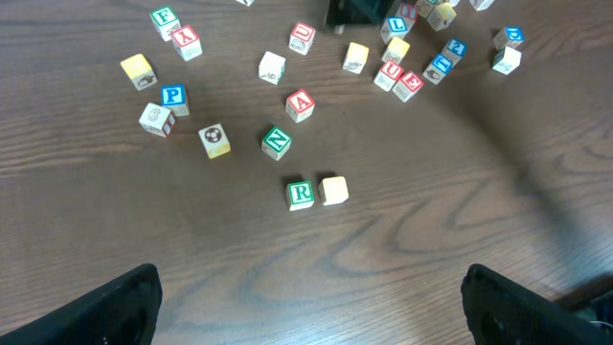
**relative to the pale yellow-faced cube located at [332, 186], is the blue-numbered wooden cube located at [173, 95] left or right in the picture?
(A) left
(B) right**
(A) left

**is the blue-numbered wooden cube located at [173, 95] too wide for a gripper opening of 1 centimetre?
(A) No
(B) Yes**
(B) Yes

**Robot gripper fingers open to 2 centimetres: is the pale yellow-faced cube located at [332, 186] narrow enough to fit between them?
(A) No
(B) Yes**
(A) No

**To get to the blue-numbered wooden cube located at [173, 95], does the pale yellow-faced cube located at [332, 186] need to travel up or down in the frame?
(A) up
(B) down**
(A) up

